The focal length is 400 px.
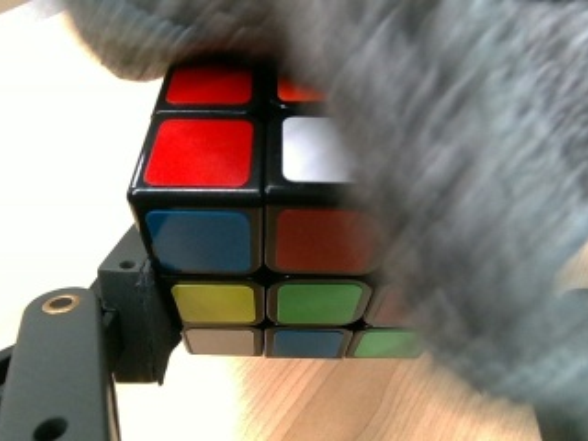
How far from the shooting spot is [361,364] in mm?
169

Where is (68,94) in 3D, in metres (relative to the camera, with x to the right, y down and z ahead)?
(-0.186, -0.104, 0.312)

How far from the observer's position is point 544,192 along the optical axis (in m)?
0.063

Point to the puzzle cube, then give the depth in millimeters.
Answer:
(260, 228), 74 millimeters

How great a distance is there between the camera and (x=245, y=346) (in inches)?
4.42

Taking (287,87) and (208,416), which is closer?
(287,87)

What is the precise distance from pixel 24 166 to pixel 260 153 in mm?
258

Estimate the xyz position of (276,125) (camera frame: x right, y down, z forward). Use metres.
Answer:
(-0.004, -0.019, 0.078)

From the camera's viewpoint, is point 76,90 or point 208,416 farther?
point 76,90

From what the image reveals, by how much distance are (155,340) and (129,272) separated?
0.019 meters

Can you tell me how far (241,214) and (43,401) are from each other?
0.041m

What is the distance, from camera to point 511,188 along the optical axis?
62 millimetres

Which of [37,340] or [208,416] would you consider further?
[208,416]

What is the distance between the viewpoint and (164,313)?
9.3 centimetres

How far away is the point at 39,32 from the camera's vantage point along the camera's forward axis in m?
0.390

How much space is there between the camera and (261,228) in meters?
0.075

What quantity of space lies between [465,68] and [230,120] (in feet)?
0.138

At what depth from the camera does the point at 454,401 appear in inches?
6.27
